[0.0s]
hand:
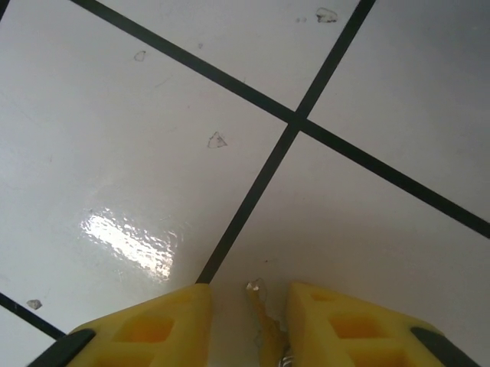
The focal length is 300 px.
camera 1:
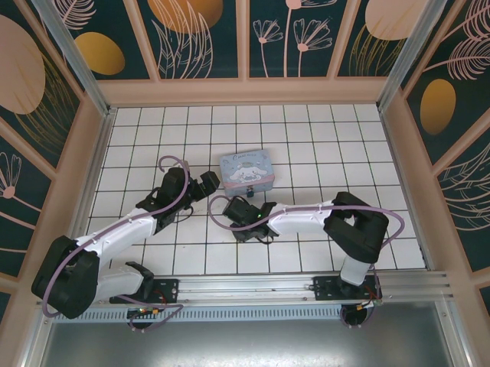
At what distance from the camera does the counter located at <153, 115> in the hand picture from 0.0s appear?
Depth: 9.2 cm.

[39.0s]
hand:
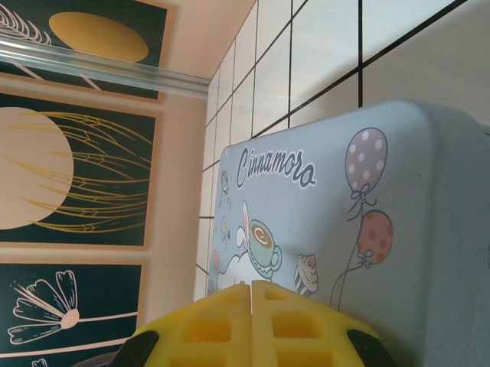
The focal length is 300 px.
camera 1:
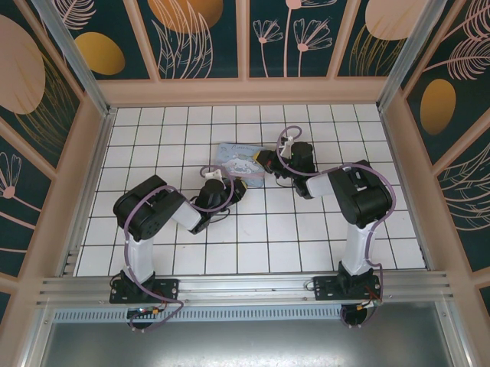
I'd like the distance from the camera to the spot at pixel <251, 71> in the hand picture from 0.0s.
8.9 cm or so.

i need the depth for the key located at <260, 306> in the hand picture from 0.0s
9.3 cm or so.

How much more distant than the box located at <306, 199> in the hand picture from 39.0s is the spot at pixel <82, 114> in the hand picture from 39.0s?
Close to 57.2 cm.

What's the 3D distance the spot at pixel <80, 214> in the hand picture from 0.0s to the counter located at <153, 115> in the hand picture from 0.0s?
It comes to 3.9 cm.

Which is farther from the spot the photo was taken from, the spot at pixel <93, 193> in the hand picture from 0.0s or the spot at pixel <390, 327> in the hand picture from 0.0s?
I think the spot at pixel <93, 193> in the hand picture from 0.0s.

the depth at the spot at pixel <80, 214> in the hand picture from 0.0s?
I'd estimate 9.6 cm.

